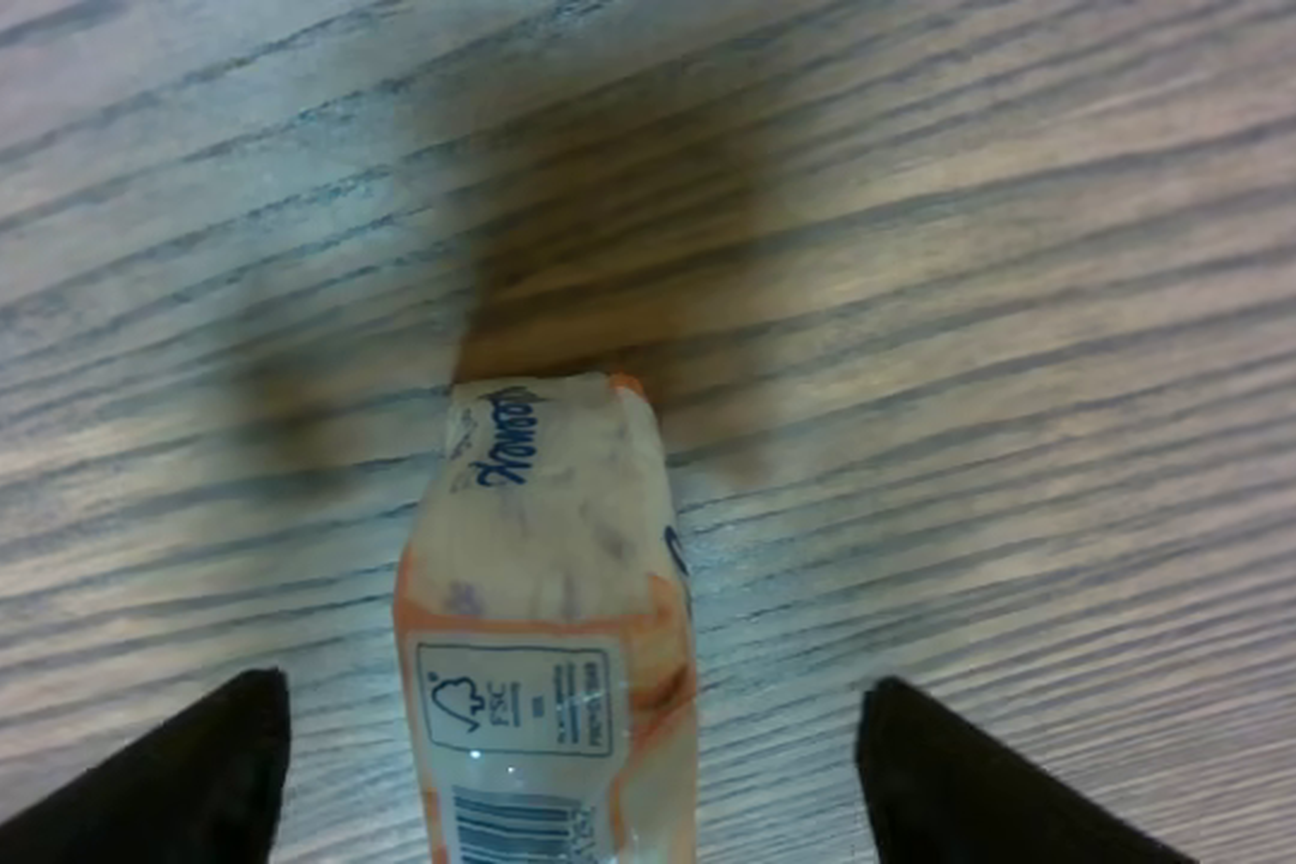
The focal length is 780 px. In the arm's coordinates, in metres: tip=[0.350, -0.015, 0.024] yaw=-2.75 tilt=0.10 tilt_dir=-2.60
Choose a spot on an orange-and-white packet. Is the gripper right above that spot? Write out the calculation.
Orange-and-white packet: at (548, 627)
Where the gripper would land: (559, 573)
Offset right in the picture ≈ -0.004 m
Offset up in the picture ≈ 0.025 m, after correcting for the viewing angle (in raw pixels, the point is below the landing spot)
Picture right, in the arm's axes = (cos(yaw), sin(yaw)) = (cos(-2.75), sin(-2.75)) = (-0.924, -0.382)
Picture up, in the arm's axes = (-sin(yaw), cos(yaw)) = (0.382, -0.924)
Move = offset right * picture right + offset up * picture up = -0.004 * (-0.924, -0.382) + 0.025 * (0.382, -0.924) = (0.013, -0.022) m
New position = tip + move = (0.350, -0.015) + (0.013, -0.022) = (0.363, -0.037) m
Length of the move = sqrt(0.013^2 + (-0.022)^2) = 0.026 m
Lined up (within 0.02 m)? 0.026 >= 0.02, so no
